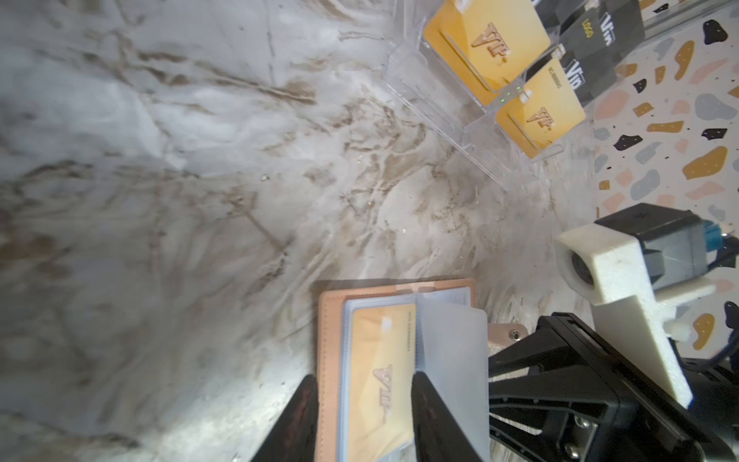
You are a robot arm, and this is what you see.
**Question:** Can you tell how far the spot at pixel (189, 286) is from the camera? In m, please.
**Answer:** 0.111 m

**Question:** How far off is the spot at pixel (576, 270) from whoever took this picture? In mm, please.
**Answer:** 142 mm

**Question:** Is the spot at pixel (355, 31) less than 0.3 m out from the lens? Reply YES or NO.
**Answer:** YES

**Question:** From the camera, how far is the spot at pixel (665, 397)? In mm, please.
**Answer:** 126 mm

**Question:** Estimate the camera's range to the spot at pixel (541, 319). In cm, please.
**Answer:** 18.8 cm

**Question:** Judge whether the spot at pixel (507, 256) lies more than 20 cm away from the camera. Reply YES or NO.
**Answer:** YES

